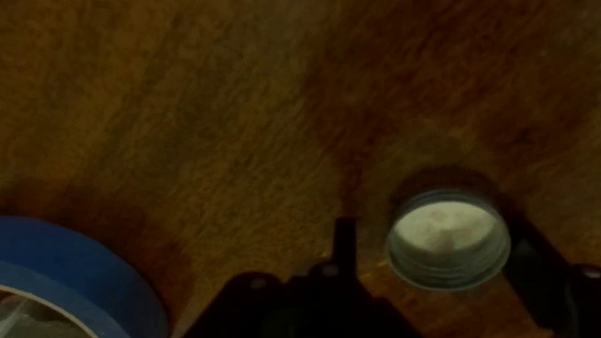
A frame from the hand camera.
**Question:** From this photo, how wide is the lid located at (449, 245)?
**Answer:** about 0.044 m

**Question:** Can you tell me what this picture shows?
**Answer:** A dim, blurry view of a brown surface with a round silvery cap near a black gripper and part of a blue ring, like a roll of tape, in the lower left corner.

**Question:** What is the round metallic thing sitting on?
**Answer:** A brown, wood-like surface

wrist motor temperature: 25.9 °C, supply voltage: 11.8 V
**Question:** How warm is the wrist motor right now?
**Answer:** The wrist motor is at 25.9 °C.

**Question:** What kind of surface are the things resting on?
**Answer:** They are on a brown, mottled surface that looks like wood.

